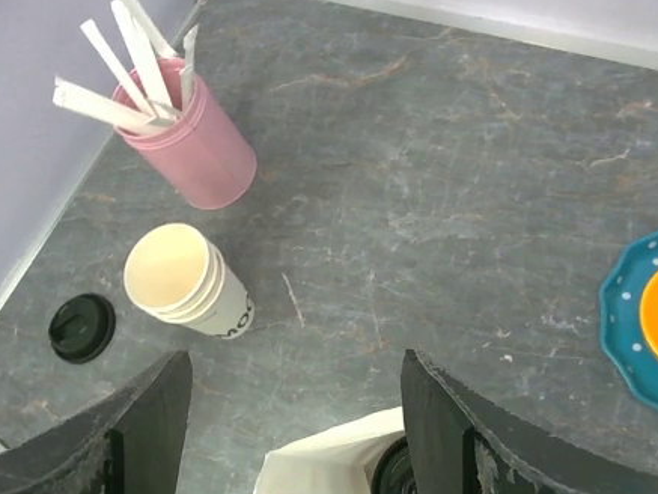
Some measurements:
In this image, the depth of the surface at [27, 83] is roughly 77.3 centimeters.
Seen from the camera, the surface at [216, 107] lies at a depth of 65.0 centimeters.
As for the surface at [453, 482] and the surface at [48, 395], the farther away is the surface at [48, 395].
